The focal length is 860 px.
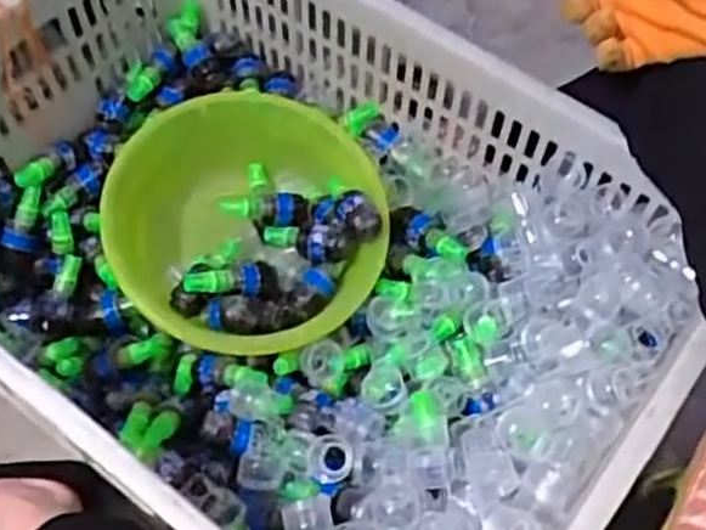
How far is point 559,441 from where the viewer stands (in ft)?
1.83

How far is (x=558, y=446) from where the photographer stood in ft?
1.81

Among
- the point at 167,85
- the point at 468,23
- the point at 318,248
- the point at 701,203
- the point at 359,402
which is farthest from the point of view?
the point at 468,23

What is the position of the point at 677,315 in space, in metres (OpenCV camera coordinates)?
(0.235, 0.037, 0.620)

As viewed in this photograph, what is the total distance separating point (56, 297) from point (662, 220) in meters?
0.52

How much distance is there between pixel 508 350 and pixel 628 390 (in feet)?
0.37

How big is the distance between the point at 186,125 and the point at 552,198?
0.32 meters

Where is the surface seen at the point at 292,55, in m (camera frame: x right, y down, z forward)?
(-0.060, -0.208, 0.849)

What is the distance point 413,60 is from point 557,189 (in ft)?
0.54

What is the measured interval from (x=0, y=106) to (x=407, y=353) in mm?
436

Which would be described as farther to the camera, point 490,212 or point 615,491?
point 490,212

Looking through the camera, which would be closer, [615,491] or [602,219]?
[615,491]

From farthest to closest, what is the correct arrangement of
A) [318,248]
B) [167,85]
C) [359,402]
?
[167,85] → [318,248] → [359,402]

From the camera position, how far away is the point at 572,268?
0.67 meters

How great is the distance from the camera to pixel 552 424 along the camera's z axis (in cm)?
58.4

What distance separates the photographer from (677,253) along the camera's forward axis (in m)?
0.66

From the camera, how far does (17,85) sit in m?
0.78

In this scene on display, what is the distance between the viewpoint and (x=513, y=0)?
3.700ft

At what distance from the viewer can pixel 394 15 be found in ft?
2.47

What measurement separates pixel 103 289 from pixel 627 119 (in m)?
0.49

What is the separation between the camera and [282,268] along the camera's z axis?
2.418 feet

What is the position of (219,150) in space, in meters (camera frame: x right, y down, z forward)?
(-0.122, -0.105, 0.780)

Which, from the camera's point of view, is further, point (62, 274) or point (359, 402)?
point (62, 274)
